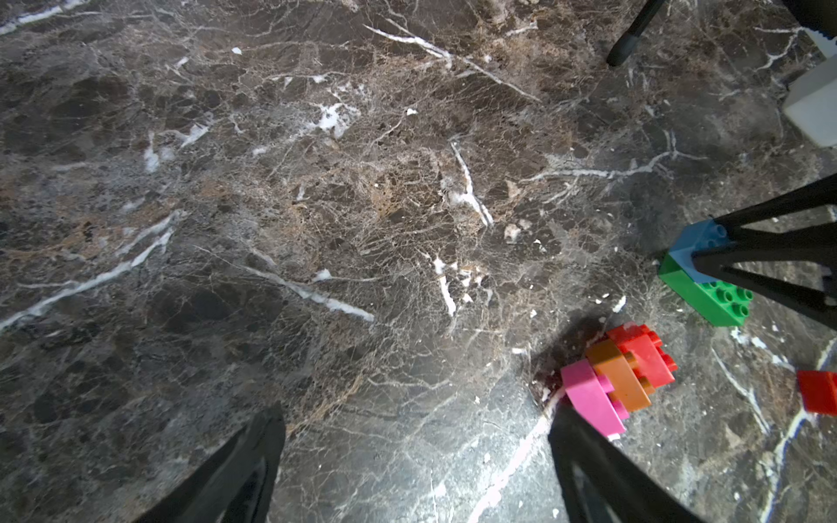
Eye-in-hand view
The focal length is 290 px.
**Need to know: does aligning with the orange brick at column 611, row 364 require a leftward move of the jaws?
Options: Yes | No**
No

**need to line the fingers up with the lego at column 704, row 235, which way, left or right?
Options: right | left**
right

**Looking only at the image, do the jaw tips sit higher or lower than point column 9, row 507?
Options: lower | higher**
higher

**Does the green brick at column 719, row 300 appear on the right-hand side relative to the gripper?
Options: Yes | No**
Yes

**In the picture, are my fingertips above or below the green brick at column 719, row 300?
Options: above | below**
below

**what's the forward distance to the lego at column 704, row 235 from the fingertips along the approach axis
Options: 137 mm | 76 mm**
137 mm

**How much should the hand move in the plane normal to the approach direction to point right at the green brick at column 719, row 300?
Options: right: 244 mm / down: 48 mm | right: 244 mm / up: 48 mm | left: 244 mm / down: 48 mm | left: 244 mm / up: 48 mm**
right: 244 mm / down: 48 mm

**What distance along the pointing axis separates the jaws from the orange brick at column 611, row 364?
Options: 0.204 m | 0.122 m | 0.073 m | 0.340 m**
0.073 m

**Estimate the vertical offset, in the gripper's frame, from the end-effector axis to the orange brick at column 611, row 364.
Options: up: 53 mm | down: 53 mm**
down: 53 mm

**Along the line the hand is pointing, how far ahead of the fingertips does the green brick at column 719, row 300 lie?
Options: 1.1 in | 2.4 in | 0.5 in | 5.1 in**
5.1 in

